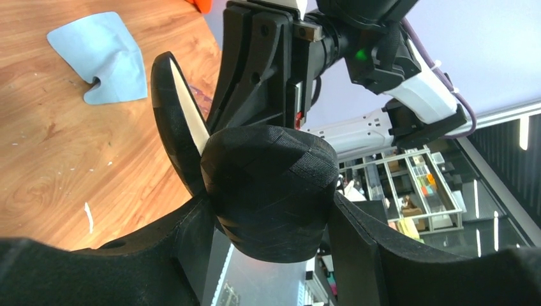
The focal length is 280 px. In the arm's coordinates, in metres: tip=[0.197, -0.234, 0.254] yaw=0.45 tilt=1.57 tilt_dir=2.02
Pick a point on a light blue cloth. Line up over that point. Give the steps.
Light blue cloth: at (94, 44)
Spot straight below the gripper: (23, 259)
Error right in the picture ≈ -0.066 m, ignoring height (the point only appears right of the landing spot because of the viewpoint)
Error up in the picture ≈ 0.264 m
Picture right, in the arm's axes = (cos(yaw), sin(yaw)) = (cos(0.45), sin(0.45)) = (0.900, 0.435)
Picture up, in the arm's axes = (-sin(yaw), cos(yaw)) = (-0.435, 0.900)
Move = error right * picture right + error up * picture up = -0.066 * (0.900, 0.435) + 0.264 * (-0.435, 0.900) = (-0.174, 0.209) m
Goal = tip + move = (0.197, -0.234) + (-0.174, 0.209) = (0.023, -0.025) m
Length of the move = sqrt((-0.174)^2 + 0.209^2) = 0.272 m
Already lined up (within 0.02 m)? 0.272 >= 0.02, so no
